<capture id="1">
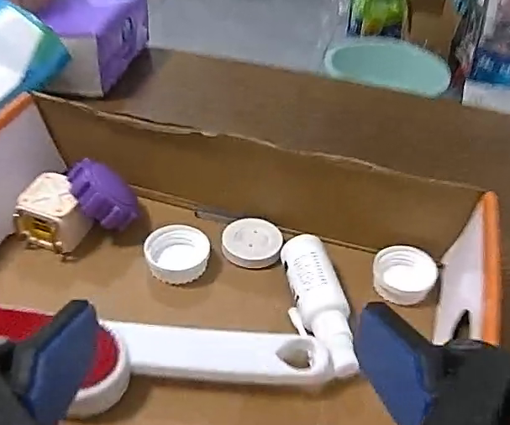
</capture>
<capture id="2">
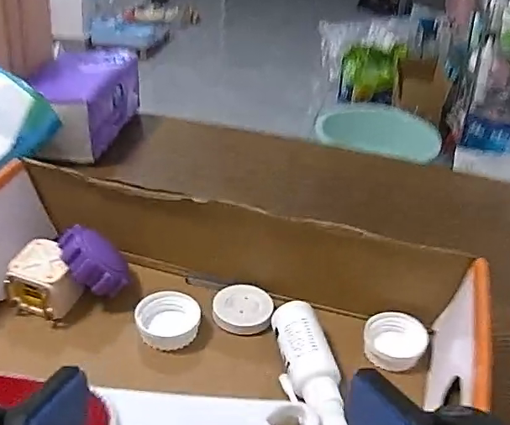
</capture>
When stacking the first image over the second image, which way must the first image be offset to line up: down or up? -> down
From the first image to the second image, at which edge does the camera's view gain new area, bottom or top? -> top
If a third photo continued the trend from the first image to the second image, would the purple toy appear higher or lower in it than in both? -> lower
